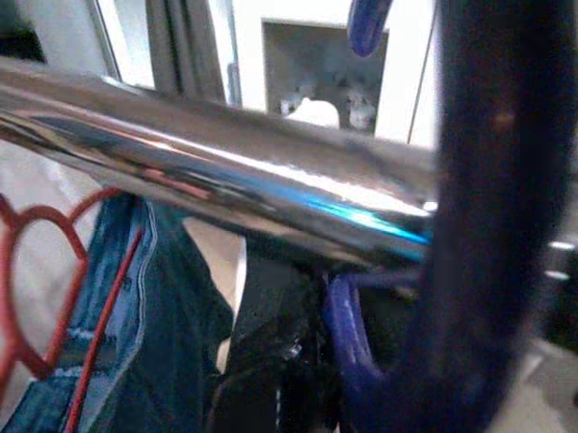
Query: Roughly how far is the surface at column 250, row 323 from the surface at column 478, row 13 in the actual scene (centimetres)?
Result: 6.0
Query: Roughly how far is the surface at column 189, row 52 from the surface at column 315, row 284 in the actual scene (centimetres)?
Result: 117.1
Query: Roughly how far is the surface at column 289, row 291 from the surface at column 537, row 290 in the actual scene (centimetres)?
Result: 4.0
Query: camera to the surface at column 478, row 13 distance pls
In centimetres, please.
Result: 5.1
